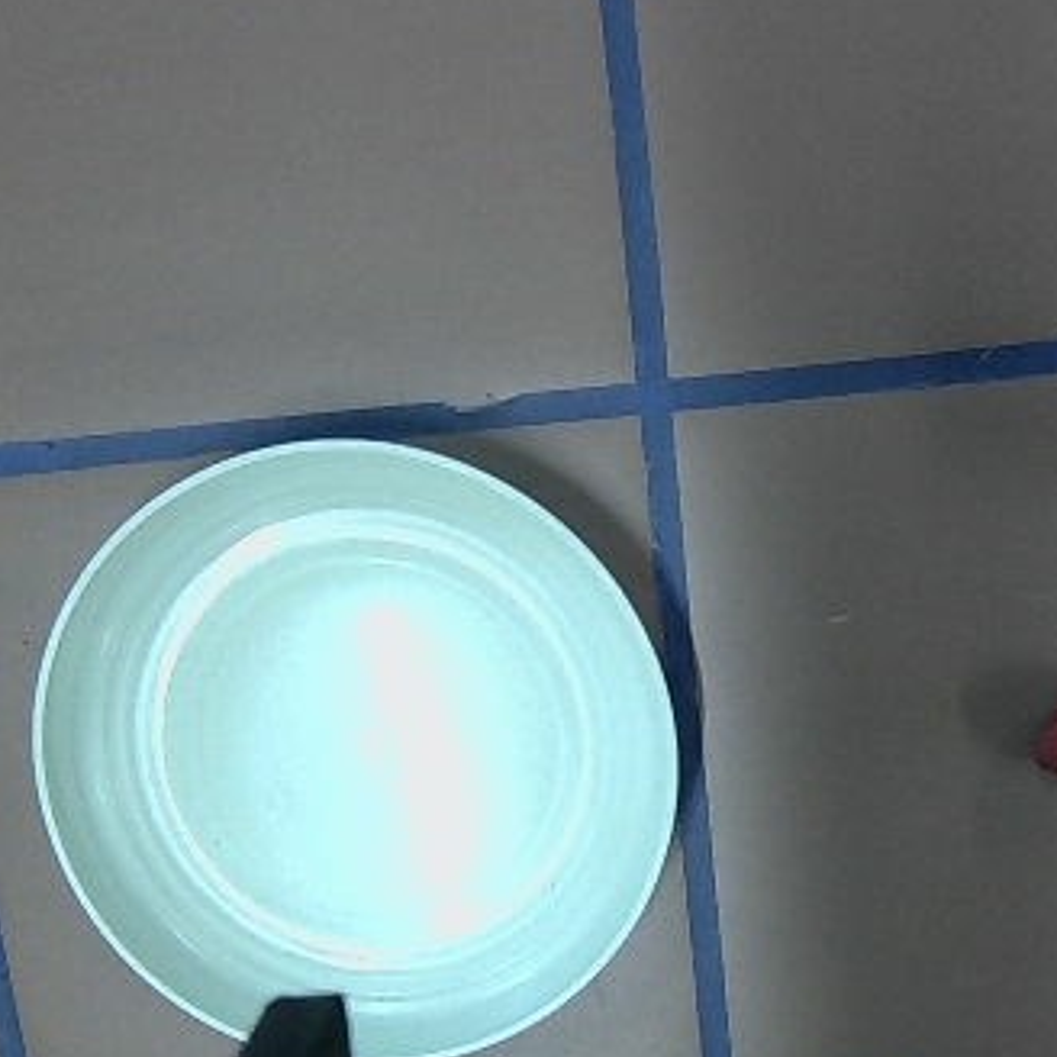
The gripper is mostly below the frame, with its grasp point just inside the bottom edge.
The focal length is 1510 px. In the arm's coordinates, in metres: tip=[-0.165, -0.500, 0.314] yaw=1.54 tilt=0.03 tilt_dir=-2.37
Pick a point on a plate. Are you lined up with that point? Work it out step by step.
Plate: at (356, 723)
Where the gripper would land: (772, 609)
Error right in the image ~ -0.130 m
Error up in the image ~ -0.034 m
Image right, in the arm's axes = (cos(yaw), sin(yaw)) = (cos(1.54), sin(1.54)) = (0.031, 1.000)
Image up, in the arm's axes = (-sin(yaw), cos(yaw)) = (-1.000, 0.031)
Move = error right * image right + error up * image up = -0.130 * (0.031, 1.000) + (-0.034) * (-1.000, 0.031) = (0.030, -0.131) m
Goal = tip + move = (-0.165, -0.500) + (0.030, -0.131) = (-0.135, -0.631) m
Distance to move = sqrt(0.030**2 + (-0.131)**2) = 0.134 m
Lined up (within 0.02 m)? 0.134 >= 0.02, so no
